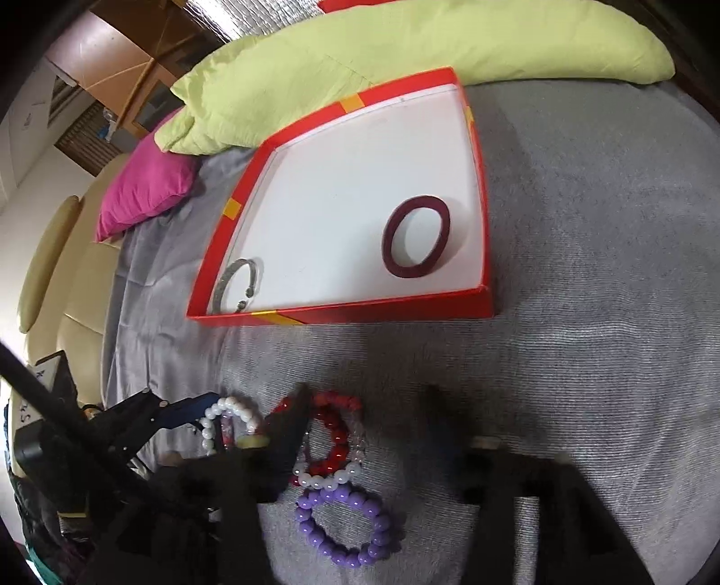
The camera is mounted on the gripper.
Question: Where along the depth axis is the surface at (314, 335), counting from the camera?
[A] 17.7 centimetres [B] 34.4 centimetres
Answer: A

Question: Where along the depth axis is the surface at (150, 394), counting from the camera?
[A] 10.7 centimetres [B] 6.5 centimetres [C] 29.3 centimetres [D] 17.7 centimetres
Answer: D

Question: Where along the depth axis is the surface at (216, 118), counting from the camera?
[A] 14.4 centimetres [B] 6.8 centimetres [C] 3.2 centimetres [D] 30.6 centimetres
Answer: D

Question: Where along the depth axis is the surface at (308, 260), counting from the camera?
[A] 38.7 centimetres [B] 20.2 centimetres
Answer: B

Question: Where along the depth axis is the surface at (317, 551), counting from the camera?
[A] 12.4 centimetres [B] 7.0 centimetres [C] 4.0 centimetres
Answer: A

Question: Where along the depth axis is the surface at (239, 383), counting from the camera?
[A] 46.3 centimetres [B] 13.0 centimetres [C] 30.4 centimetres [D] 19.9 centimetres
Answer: D

